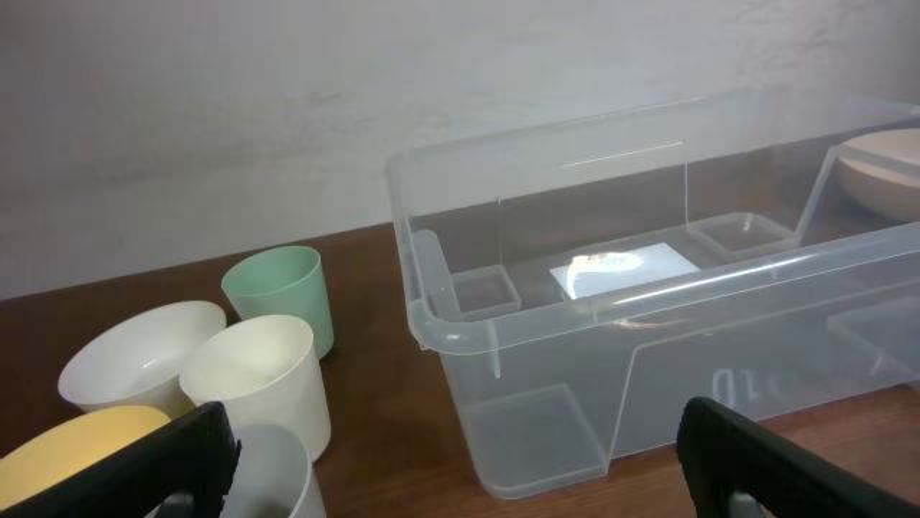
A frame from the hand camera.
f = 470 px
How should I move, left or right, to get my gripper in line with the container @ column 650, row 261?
Right

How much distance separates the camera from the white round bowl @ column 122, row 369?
39.7 centimeters

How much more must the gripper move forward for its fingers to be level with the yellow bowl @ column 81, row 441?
14.5 centimeters

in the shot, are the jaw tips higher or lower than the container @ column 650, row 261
Lower

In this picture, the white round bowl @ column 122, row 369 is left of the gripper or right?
Left

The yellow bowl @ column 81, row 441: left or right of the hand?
Left

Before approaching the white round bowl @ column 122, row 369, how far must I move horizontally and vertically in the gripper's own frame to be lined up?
Left: 29.1 centimeters / down: 18.6 centimeters

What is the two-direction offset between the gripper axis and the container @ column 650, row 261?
Right: 18.0 centimeters / down: 12.5 centimeters

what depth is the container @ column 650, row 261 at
44.7 centimeters

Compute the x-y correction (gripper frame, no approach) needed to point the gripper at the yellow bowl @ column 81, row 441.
Left: 24.6 centimeters / down: 16.4 centimeters

